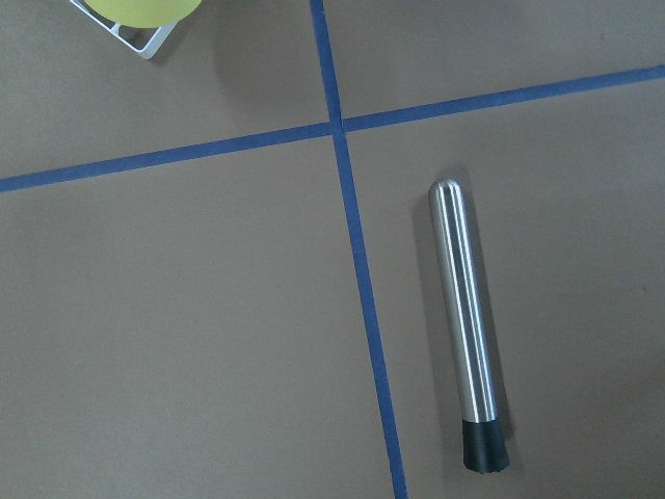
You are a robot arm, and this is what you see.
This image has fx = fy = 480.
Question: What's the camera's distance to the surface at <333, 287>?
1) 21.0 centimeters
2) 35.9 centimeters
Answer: 2)

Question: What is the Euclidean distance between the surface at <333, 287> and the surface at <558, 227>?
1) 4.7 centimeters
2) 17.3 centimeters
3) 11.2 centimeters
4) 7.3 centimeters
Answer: 2)

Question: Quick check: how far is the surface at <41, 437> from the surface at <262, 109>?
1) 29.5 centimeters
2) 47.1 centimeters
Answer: 1)

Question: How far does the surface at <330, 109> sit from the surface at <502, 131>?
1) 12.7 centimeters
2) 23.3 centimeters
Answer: 1)

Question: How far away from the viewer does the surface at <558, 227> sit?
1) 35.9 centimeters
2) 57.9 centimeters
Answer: 1)

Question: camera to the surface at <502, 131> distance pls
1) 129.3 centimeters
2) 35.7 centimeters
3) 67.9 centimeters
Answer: 2)

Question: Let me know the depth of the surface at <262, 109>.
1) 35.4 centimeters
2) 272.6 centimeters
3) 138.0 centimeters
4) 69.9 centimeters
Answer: 1)

